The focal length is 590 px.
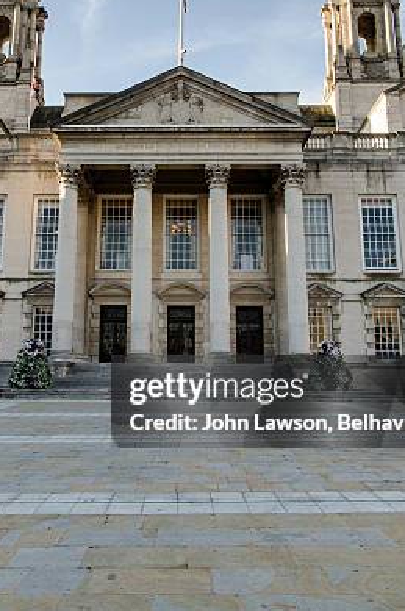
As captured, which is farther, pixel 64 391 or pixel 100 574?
pixel 64 391

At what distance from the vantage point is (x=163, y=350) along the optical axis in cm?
3221

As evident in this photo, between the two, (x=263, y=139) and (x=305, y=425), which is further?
(x=263, y=139)

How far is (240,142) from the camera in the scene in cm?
2977

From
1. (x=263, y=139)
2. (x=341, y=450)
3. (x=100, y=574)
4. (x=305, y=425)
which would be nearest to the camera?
(x=100, y=574)

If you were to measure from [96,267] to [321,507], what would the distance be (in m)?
27.4

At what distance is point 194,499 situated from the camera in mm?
6768

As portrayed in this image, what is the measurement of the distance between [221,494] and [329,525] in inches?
62.5

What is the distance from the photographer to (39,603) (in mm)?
3888

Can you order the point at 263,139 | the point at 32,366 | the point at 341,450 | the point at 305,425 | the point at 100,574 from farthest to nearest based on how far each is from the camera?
the point at 263,139, the point at 32,366, the point at 305,425, the point at 341,450, the point at 100,574

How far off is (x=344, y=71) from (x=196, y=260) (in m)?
19.3

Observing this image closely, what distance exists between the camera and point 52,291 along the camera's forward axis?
3162 centimetres

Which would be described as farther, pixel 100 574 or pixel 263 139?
pixel 263 139

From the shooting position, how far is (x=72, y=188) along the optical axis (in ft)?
96.0

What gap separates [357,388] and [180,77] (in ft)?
58.9

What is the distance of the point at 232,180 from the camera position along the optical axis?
32.7 m

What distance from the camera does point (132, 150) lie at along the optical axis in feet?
97.2

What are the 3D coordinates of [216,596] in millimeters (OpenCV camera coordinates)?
(87, 1871, 4068)

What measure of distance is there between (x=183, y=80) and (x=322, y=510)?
2802cm

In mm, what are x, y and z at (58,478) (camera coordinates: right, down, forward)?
(-1838, 2190, 7767)

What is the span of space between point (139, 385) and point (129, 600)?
458 inches

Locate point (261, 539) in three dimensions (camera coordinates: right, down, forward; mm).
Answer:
(502, 1980, 5299)

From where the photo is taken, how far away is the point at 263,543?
5216mm
